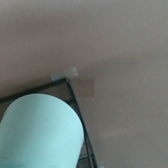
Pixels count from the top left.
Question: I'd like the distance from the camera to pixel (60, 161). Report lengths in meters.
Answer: I'd say 0.185 meters.

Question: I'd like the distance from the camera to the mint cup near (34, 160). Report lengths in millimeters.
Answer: I'd estimate 172 millimeters.

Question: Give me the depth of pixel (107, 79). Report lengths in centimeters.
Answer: Pixel (107, 79) sits about 31.9 centimeters away.

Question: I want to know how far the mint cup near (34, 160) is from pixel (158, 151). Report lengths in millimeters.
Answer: 229 millimeters

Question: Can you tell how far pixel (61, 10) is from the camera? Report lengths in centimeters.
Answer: Roughly 28.6 centimeters.

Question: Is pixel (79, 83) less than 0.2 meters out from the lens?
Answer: no

